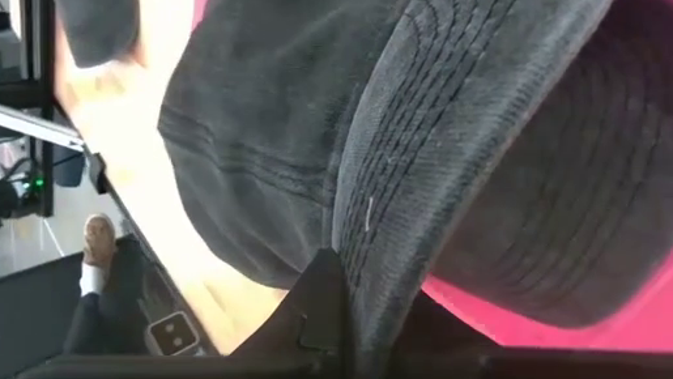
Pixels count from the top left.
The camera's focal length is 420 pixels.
Prompt: Depth comparison between point (96,259) and point (37,41): which is farther?
Response: point (96,259)

Prompt: What's the depth to point (216,264), in mm?
Response: 406 millimetres

Prompt: How far is point (92,123) from me, looking through this camera, in mm?
Response: 526 millimetres

Prompt: How far is point (150,271) from where the picture was taken, in mm?
Response: 501 millimetres

